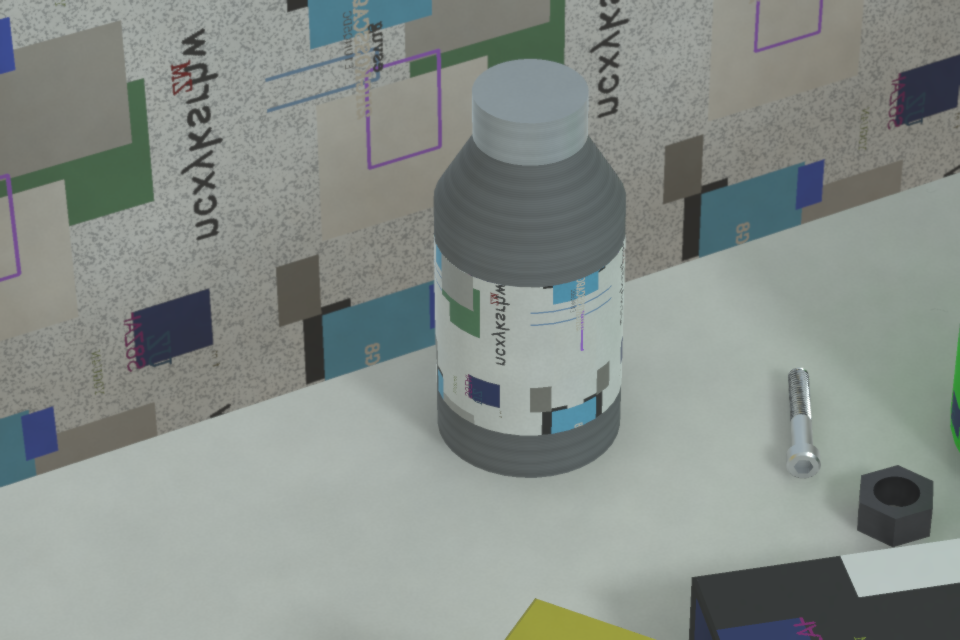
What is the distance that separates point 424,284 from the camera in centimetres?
131.3

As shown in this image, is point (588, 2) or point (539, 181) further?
point (588, 2)

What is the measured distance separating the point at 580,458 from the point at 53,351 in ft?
1.389

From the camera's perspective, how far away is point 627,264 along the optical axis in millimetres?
1363

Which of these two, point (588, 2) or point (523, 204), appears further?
point (588, 2)

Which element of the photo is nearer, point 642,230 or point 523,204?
point 523,204

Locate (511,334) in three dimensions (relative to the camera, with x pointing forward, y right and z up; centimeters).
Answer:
(83.2, 0.8, -0.4)

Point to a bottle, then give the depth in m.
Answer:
(529, 279), 0.820 m

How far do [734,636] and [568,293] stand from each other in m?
0.107

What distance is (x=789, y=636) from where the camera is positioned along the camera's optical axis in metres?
0.772

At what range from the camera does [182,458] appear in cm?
86.8

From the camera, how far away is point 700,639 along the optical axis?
0.789 metres

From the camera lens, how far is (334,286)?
4.230 ft

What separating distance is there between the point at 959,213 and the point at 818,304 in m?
0.065

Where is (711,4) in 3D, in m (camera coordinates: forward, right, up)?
(1.304, 0.095, 0.130)

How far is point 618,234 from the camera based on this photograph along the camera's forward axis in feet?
2.722

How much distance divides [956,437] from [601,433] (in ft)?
0.315

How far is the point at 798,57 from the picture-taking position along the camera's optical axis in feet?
4.410
